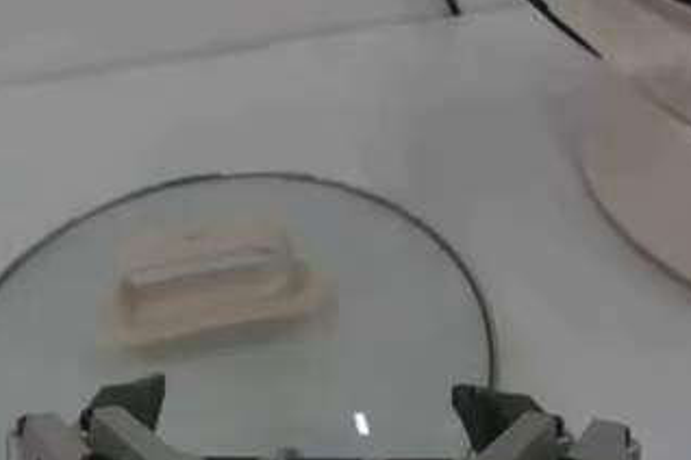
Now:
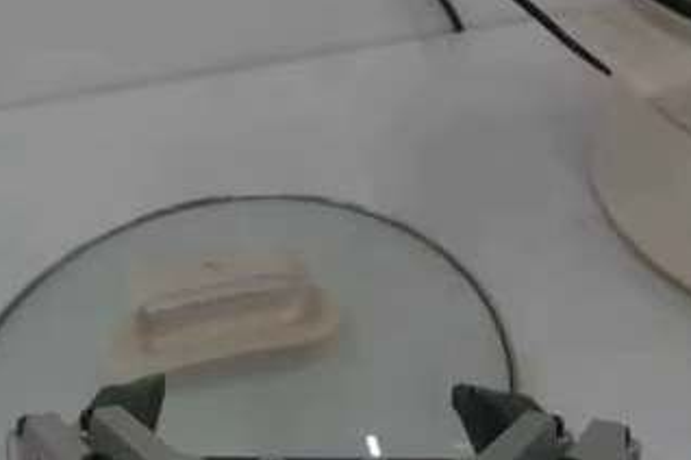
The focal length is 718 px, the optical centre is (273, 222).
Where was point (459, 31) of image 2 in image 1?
[456, 15]
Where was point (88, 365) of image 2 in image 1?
[75, 337]
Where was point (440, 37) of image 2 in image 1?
[436, 21]
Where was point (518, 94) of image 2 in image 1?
[510, 77]
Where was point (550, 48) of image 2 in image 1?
[544, 32]
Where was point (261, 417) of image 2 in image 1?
[244, 389]
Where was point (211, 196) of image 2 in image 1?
[202, 173]
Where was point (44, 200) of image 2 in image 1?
[35, 175]
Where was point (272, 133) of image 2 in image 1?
[264, 112]
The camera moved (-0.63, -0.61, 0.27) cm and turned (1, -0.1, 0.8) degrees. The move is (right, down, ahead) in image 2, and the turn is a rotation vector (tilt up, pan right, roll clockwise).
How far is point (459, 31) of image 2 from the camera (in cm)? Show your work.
Match in image 1: (456, 15)
Lens distortion: small
Without the rotation = (456, 15) rotated by (-1, 0.1, -0.8) degrees = (454, 26)
Disparity in x = 454 − 459 = -5 px, too small to triangulate
Depth ≈ 65.4 cm
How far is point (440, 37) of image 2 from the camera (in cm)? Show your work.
Match in image 1: (436, 21)
Lens distortion: small
Without the rotation = (436, 21) rotated by (-1, 0.1, -0.8) degrees = (434, 32)
Disparity in x = 434 − 440 = -6 px, too small to triangulate
Depth ≈ 64.8 cm
